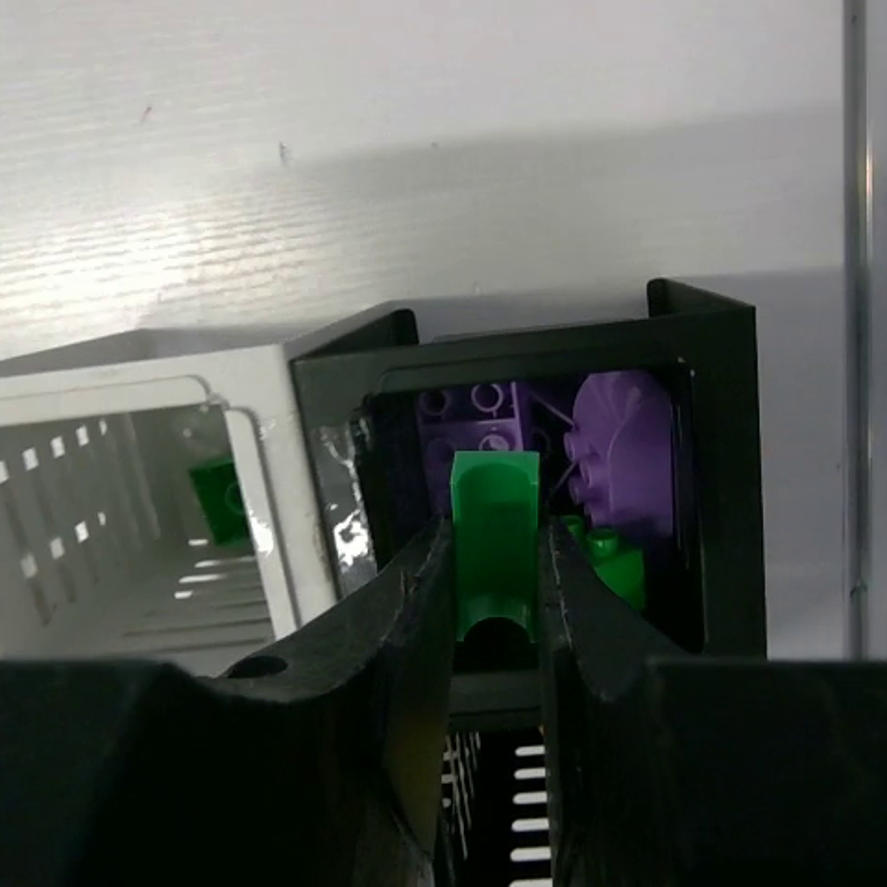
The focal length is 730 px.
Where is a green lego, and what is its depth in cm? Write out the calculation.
Position in the image: (215, 479)
Endpoints: (209, 460), (230, 543)
Size in pixels = √((230 - 209)² + (543 - 460)²) = 86 px
Actual size ≈ 3.2 cm
Depth = focal length × actual size / size in pixels = 730 × 3.2 / 86 = 27.2 cm
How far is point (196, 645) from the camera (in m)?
0.208
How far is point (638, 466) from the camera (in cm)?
20.3
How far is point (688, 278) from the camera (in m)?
0.286
